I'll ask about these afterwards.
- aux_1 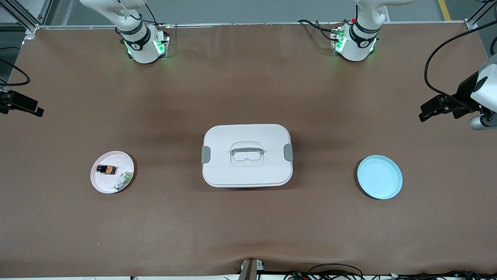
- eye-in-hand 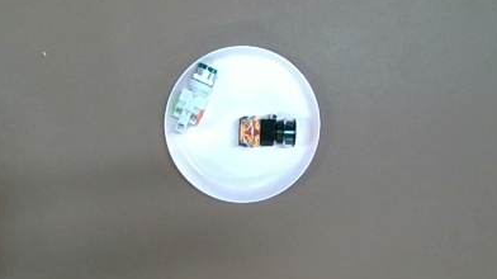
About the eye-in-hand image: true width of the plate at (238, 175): 18.5 cm
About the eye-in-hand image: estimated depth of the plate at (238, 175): 60.7 cm
